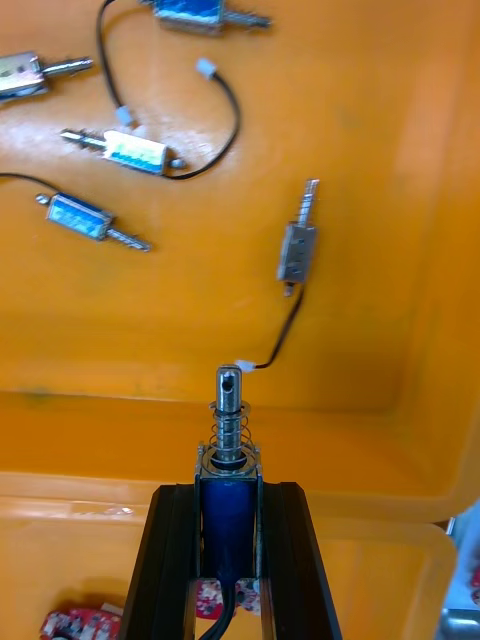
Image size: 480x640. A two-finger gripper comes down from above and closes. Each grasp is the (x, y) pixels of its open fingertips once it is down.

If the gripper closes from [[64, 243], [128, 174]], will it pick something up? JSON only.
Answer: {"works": false, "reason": "finger_hits_object"}

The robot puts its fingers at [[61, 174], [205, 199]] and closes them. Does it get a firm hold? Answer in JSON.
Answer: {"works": false, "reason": "slips"}

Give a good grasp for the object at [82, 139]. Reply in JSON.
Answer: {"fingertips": [[113, 186], [124, 111]]}

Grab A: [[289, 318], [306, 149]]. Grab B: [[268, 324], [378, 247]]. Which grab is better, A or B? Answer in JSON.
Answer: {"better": "A", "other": "slips"}

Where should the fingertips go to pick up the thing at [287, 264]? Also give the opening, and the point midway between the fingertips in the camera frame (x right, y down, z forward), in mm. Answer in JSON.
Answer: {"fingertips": [[261, 234], [329, 242]], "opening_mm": 37, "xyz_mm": [35, -38, 210]}

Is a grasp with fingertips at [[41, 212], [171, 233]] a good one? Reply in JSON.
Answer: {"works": true}

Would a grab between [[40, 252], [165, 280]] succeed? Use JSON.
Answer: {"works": false, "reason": "misses"}

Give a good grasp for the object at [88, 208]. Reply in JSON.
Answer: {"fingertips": [[95, 255], [118, 193]]}

